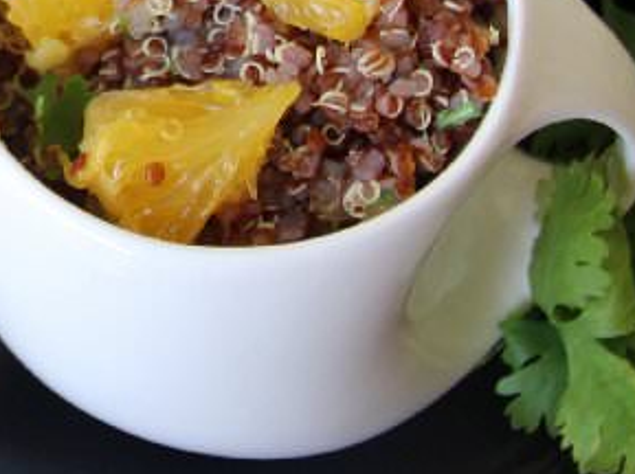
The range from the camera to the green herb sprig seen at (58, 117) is 37.9 centimeters.
